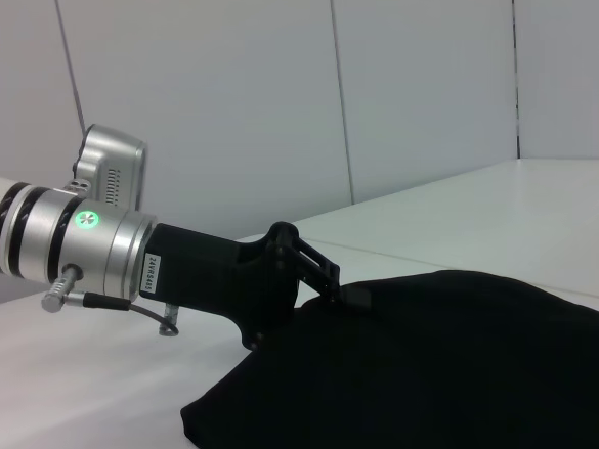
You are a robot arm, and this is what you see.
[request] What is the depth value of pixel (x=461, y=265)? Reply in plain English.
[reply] Its depth is about 624 mm.
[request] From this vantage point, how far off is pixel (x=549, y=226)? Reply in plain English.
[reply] Approximately 726 mm.
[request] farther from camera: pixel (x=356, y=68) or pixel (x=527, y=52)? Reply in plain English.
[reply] Pixel (x=527, y=52) is further away.
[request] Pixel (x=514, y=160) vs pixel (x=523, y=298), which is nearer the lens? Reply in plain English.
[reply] Closer: pixel (x=523, y=298)
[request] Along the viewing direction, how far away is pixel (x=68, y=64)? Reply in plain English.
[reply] It's roughly 781 mm from the lens.
